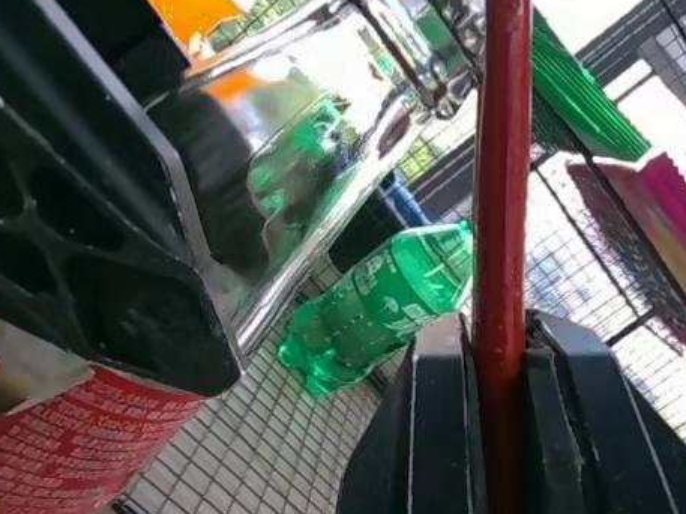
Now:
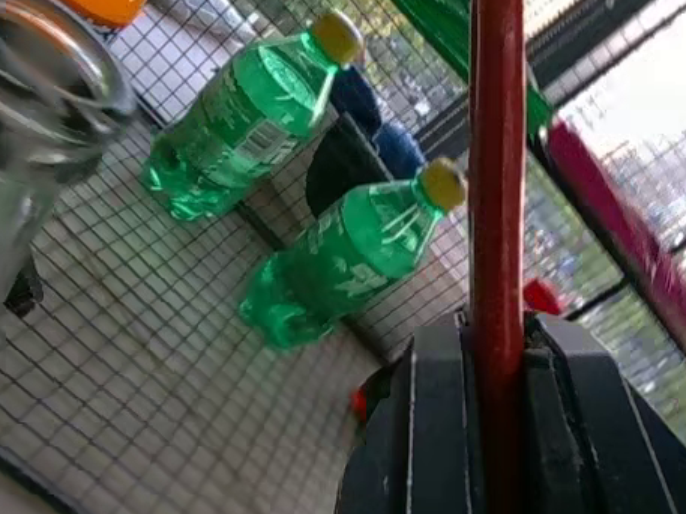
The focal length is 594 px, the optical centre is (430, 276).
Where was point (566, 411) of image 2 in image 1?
on the gripper
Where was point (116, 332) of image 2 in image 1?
hidden
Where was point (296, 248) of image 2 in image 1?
[343, 290]
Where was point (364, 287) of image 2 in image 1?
[413, 326]
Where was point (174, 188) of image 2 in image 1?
hidden
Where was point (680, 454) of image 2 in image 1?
on the gripper
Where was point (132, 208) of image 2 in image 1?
hidden
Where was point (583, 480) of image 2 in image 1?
on the gripper
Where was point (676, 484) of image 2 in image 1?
on the gripper
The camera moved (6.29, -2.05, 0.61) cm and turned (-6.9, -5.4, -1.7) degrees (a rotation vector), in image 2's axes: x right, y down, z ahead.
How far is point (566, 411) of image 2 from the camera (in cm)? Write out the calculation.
Same point in image 1: it moves with the camera, so can't triangulate
Depth ≈ 7.2 cm
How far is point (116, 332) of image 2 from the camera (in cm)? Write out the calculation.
Same point in image 1: hidden, so can't triangulate
Depth ≈ 29.1 cm
